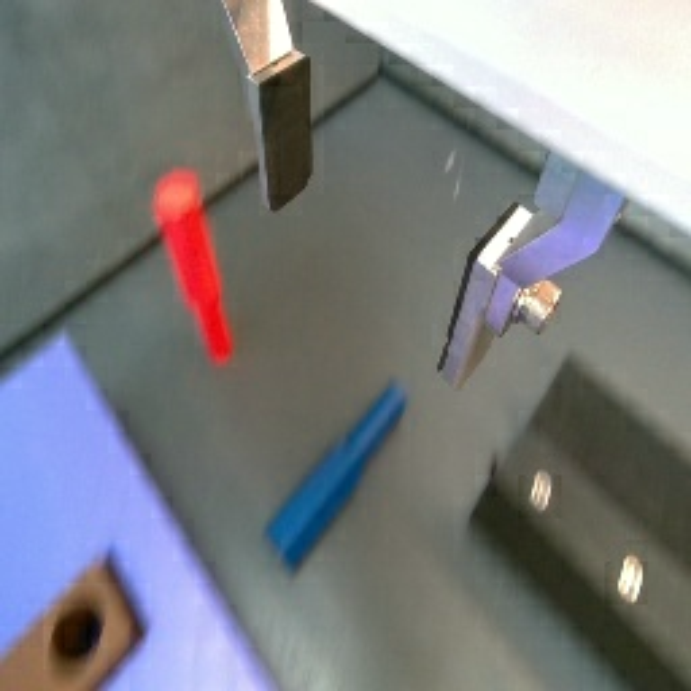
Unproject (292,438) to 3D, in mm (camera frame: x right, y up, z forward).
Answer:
(-27, -42, 261)

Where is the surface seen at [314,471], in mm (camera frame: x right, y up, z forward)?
(-14, -55, 251)

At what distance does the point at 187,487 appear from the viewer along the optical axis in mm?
248

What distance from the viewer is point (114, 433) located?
0.667 ft

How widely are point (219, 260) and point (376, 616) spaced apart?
223 mm

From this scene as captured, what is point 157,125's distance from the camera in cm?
32.8

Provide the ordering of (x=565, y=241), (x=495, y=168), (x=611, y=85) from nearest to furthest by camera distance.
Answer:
(x=611, y=85)
(x=565, y=241)
(x=495, y=168)

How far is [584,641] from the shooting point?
207mm

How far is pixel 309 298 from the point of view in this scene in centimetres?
31.1

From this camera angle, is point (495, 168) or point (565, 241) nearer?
point (565, 241)

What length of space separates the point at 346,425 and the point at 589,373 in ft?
0.463

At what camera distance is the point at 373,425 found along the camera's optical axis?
0.245 m

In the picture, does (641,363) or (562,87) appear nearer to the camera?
(562,87)

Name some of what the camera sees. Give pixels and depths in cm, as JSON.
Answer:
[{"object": "blue peg", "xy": [336, 479], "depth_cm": 22.7}]

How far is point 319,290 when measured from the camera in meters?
0.315

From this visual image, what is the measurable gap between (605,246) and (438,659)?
270 millimetres

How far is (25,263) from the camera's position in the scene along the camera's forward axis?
0.947 ft

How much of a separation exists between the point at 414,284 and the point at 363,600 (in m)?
0.171
